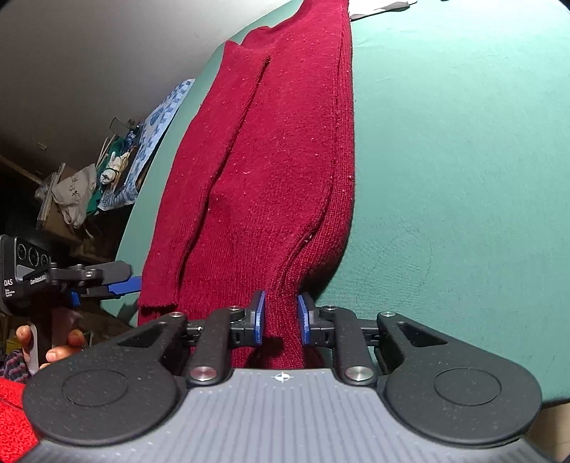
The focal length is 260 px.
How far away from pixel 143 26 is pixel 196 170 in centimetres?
72.2

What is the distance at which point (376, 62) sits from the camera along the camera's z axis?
8.74 inches

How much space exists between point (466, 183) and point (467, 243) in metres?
0.040

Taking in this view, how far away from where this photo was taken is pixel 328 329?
95 mm

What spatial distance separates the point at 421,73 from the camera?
183 millimetres

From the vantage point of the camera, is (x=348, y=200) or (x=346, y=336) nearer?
(x=346, y=336)

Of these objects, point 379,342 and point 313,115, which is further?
point 313,115

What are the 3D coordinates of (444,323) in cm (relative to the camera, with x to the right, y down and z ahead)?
(8.7, 4.8, 11.9)

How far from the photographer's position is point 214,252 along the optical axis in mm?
220

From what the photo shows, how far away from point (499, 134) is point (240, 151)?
0.739 ft

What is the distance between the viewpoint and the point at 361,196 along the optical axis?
181mm

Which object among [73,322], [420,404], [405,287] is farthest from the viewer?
[73,322]

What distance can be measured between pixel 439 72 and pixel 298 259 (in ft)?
0.671

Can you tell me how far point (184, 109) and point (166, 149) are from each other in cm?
12.8

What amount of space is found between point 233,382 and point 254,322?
1.74 inches

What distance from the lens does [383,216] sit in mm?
165

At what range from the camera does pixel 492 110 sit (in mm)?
133

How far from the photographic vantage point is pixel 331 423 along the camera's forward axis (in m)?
0.043

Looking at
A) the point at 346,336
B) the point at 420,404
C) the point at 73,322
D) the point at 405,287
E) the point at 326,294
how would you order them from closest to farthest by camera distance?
the point at 420,404, the point at 346,336, the point at 405,287, the point at 326,294, the point at 73,322

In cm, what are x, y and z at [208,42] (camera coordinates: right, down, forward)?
(-22.8, -58.9, 63.5)

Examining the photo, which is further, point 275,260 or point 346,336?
point 275,260

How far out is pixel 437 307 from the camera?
12.4cm

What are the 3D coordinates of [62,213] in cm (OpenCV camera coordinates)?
(-104.3, -9.6, 92.9)
